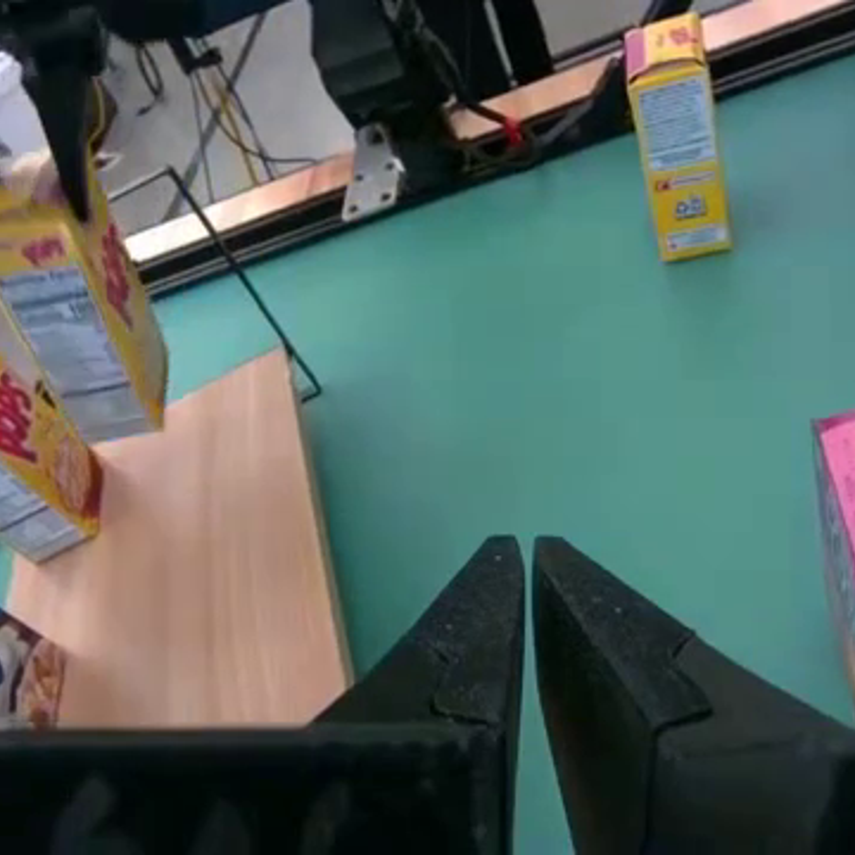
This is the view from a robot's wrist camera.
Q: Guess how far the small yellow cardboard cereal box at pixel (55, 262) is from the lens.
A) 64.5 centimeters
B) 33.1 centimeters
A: B
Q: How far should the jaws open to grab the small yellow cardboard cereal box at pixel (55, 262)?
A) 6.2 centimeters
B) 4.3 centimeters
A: A
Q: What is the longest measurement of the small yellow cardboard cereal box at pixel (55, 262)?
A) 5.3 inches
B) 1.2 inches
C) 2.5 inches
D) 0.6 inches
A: A
